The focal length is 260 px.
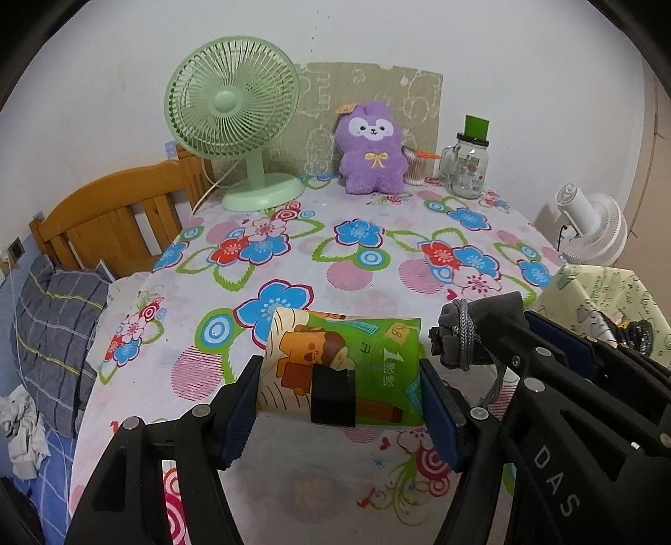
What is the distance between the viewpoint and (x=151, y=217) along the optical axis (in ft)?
1.851

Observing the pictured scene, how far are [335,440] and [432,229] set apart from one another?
0.333 metres

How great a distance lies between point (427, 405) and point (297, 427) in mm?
121

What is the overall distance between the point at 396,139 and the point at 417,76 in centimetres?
19.3

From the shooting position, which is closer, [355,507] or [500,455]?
[500,455]

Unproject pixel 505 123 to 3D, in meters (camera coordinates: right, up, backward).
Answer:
(0.447, 0.451, -0.468)

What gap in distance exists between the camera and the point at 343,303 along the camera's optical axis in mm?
268

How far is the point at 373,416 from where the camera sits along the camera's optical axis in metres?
0.094

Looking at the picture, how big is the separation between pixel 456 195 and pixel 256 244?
1.380 ft

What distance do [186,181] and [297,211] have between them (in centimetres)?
33.2

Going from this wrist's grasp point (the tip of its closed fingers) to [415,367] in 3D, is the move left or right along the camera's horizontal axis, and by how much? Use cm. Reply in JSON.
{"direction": "right", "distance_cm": 3.3}

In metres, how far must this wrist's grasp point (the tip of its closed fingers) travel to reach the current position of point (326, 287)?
0.160

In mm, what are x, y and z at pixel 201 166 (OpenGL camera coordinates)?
(-320, 296, -490)

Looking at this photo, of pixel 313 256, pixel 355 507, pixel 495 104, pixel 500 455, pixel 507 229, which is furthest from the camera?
pixel 495 104

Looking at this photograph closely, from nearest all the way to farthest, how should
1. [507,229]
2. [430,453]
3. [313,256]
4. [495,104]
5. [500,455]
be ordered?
[500,455], [430,453], [313,256], [507,229], [495,104]

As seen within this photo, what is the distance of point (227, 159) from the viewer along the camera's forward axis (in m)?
0.355

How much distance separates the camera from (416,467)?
0.148m

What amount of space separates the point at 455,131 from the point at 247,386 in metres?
0.683

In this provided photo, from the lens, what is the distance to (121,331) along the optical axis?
0.764 ft

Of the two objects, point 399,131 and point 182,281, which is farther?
point 399,131

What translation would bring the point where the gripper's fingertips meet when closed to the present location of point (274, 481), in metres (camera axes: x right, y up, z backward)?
(-0.044, -0.098, -0.012)

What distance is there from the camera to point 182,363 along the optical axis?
8.29 inches

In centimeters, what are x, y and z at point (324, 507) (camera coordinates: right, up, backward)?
(-0.9, -14.5, -12.9)

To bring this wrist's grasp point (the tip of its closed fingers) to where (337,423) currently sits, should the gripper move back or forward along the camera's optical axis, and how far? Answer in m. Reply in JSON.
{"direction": "back", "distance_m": 0.037}

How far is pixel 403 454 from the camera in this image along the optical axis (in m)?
0.157

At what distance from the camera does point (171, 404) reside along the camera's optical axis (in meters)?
0.179
